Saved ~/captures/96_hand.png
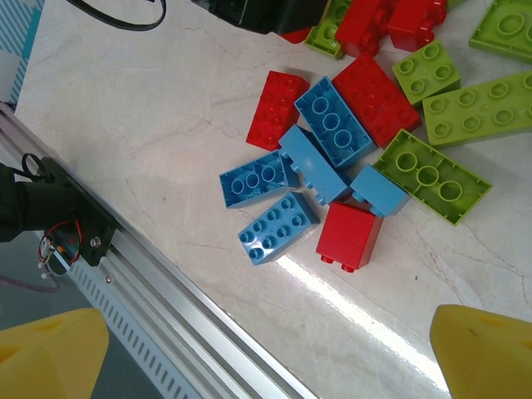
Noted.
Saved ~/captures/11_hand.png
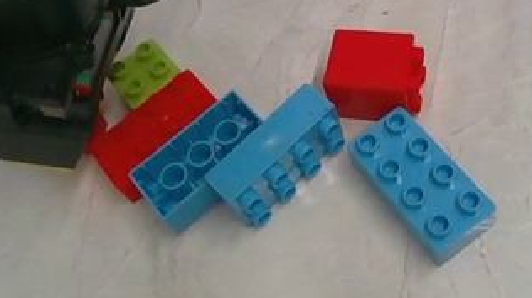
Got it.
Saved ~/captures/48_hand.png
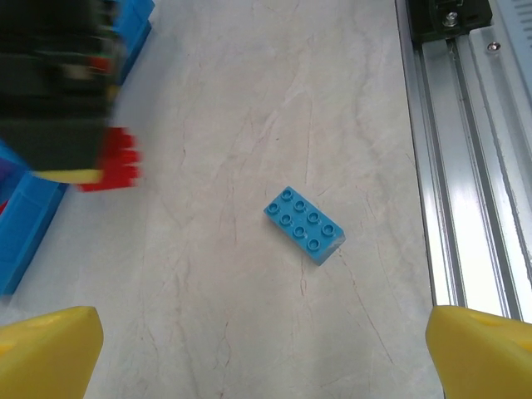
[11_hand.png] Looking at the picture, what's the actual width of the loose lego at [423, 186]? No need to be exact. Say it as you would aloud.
Three centimetres
